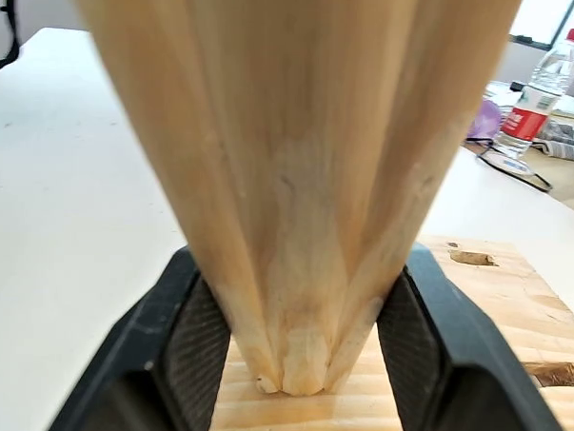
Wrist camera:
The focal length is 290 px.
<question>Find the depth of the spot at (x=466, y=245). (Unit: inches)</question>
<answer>7.7 inches</answer>
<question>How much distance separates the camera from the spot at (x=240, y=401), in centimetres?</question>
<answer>10.2 centimetres</answer>
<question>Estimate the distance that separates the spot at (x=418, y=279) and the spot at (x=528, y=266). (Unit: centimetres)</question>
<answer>18.2 centimetres</answer>
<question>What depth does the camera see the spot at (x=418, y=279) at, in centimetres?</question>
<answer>6.1 centimetres</answer>
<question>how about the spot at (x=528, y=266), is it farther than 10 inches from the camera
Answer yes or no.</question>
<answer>no</answer>
